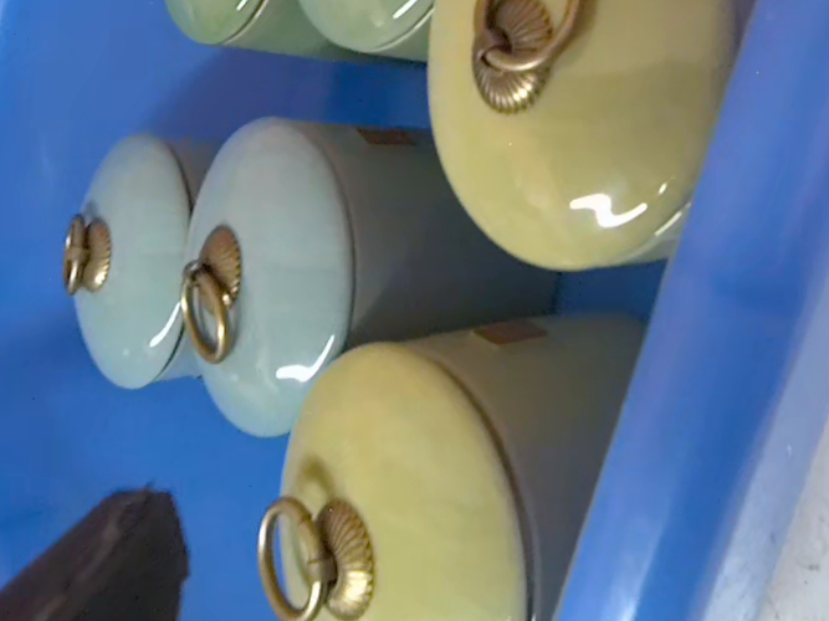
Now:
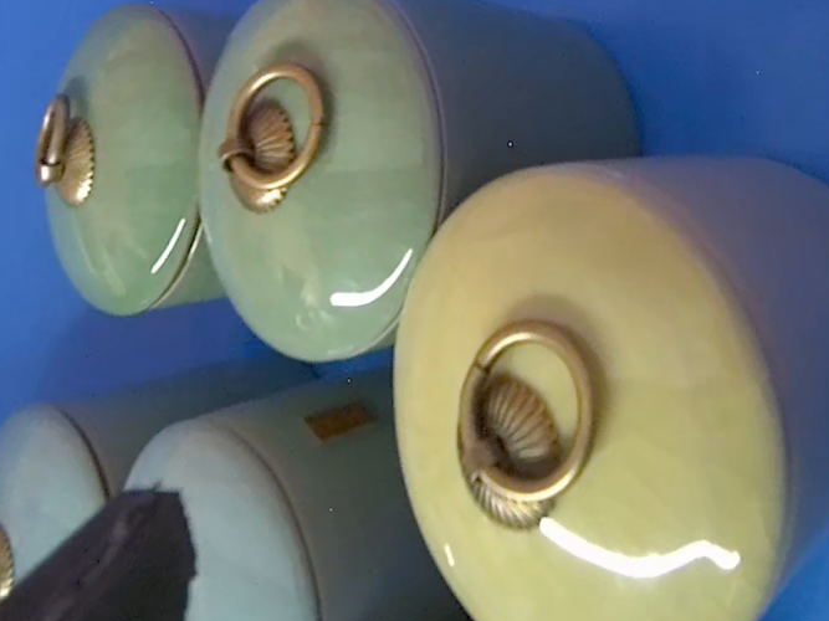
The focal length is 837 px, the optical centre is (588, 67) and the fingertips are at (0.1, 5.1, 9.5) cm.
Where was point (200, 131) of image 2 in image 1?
out of view
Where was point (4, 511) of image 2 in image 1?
[108, 210]
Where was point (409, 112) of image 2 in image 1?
out of view
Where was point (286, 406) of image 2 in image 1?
[342, 124]
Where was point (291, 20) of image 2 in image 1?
out of view
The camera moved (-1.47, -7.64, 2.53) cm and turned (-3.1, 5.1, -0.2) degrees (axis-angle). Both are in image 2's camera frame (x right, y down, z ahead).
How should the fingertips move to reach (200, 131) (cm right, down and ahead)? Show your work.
Match in image 1: out of view, so can't triangulate
Estimated depth: about 18.3 cm
Right of the camera = (x - centre x) * depth / focal length = (200 - 588) * 18.3 / 837 = -8.5 cm
Down from the camera = (y - centre y) * depth / focal length = (131 - 67) * 18.3 / 837 = 1.4 cm
From the fingertips = (right, down, depth) - fingertips = (-8.5, 1.4, 18.3) - (0.1, 5.1, 9.5) = (-8.6, -3.7, 8.8) cm
Would the fingertips close on that exact spot? no
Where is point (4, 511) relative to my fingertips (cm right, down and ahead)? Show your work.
Match in image 1: (108, 210)
Lens distortion: small
Without the rotation = (108, 210) rotated by (3.1, -5.1, 0.2) degrees = (7, 169)
Shift in y = 169 - 511 = -342 px
Pixels from centre = 169 - 67 = 102 px
Depth = (focal length * move down - pixels from centre * move ahead) / shift = (837 * (-7.64) - 102 * 2.53) / (-342) = (-6394.68 - 258.06) / (-342) = -6652.74 / (-342) = 19.5 cm
Right of the camera: about -13.6 cm
Down from the camera: about 9.6 cm
From the fingertips = (right, down, depth) - fingertips = (-13.6, 9.6, 19.5) - (0.1, 5.1, 9.5) = (-13.7, 4.5, 10.0) cm
Would the fingertips close on that exact spot? no
